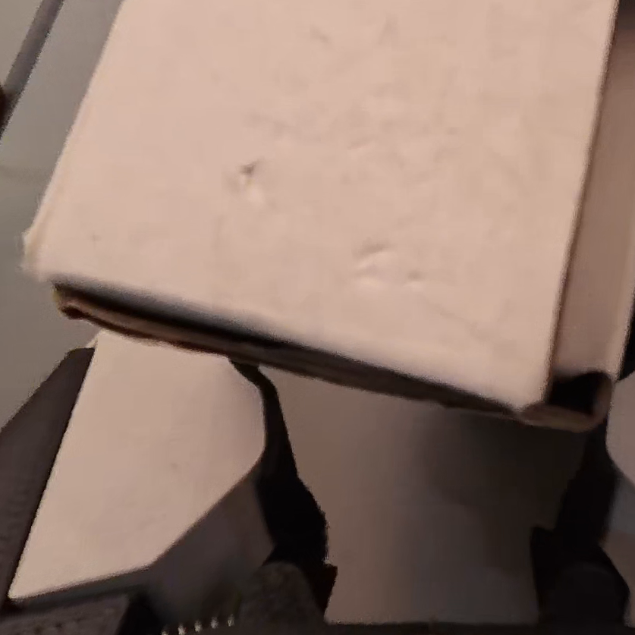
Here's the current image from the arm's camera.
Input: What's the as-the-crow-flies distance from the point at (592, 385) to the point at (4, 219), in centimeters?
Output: 33.2 centimeters
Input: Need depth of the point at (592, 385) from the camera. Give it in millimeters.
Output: 48 millimeters
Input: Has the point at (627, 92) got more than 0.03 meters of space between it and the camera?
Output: Yes
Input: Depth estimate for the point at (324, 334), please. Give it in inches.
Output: 1.8 inches
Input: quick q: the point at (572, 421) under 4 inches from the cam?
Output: Yes
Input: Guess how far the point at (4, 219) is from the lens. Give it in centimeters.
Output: 33.0 centimeters
